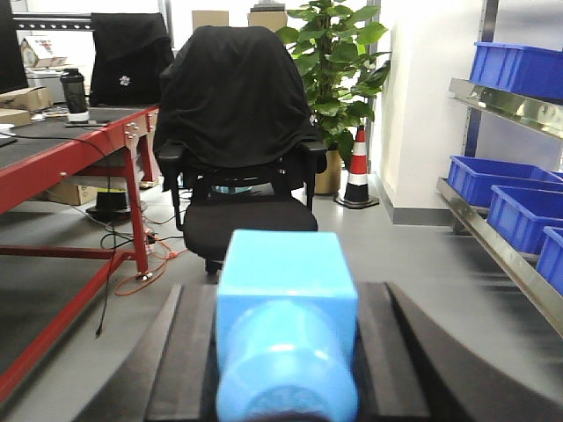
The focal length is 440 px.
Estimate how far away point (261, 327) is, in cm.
8.1
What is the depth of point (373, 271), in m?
2.137
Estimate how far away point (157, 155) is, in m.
1.720
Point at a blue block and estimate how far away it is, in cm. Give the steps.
Location: (286, 308)
Endpoints: (215, 326), (357, 326)
Apparent size = 357 - 215 = 142 px
Real size ~ 2.9 cm
Distance = focal length * real size / apparent size = 440 * 2.9 / 142 = 9.0 cm
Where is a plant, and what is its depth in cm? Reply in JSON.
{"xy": [333, 52], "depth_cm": 263.3}
